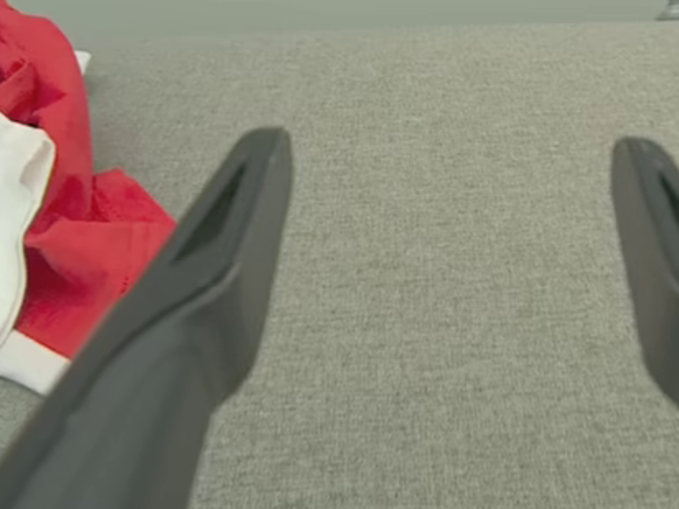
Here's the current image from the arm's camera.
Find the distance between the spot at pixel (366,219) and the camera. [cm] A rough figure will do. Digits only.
29
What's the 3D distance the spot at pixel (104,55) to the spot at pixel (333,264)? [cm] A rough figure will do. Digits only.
22
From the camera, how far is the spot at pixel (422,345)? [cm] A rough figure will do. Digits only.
25
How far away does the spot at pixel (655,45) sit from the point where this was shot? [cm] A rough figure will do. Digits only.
39
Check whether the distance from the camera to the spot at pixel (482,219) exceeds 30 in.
No.
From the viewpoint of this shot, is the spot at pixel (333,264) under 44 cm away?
Yes.
